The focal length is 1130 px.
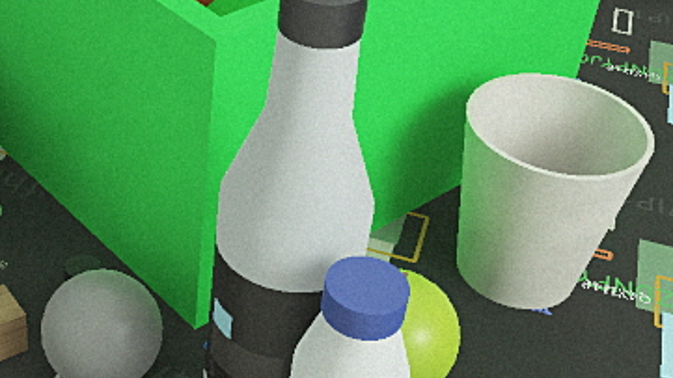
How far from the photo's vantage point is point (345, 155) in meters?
0.414

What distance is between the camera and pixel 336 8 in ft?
1.226

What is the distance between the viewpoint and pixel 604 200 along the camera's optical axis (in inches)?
22.02

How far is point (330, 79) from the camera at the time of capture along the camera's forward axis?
1.285ft

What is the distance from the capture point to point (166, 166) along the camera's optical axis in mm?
529

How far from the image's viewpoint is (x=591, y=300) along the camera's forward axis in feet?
2.053

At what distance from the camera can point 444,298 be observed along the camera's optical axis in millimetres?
537

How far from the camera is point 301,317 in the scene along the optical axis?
441mm

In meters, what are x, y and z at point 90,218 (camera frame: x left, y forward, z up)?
(0.134, 0.609, -0.017)

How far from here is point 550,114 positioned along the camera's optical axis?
621 mm
